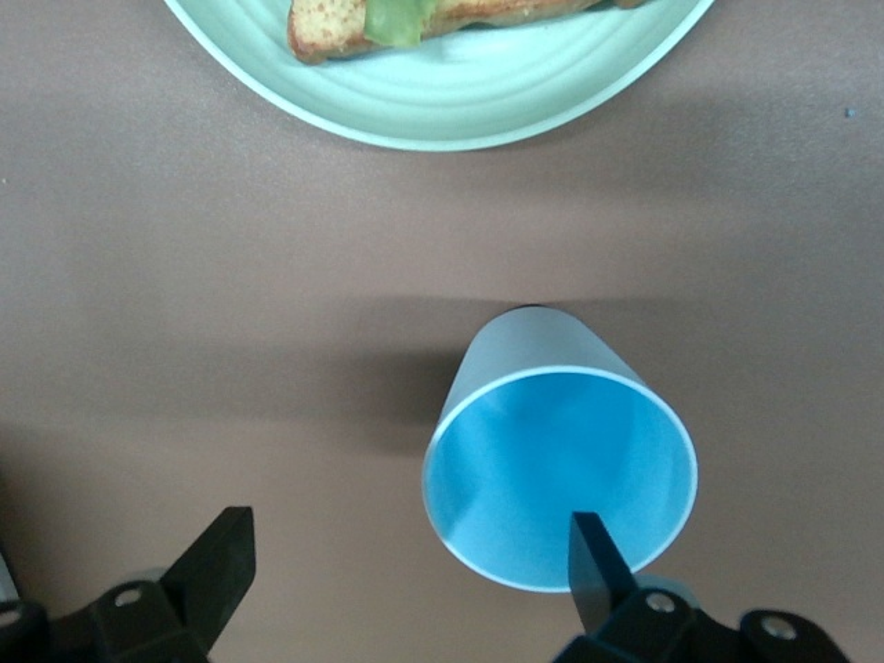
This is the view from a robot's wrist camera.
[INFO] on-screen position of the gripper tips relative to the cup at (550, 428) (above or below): below
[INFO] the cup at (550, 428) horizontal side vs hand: right
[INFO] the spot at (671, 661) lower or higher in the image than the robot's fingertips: lower
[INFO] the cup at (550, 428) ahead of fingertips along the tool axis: 7.1 cm
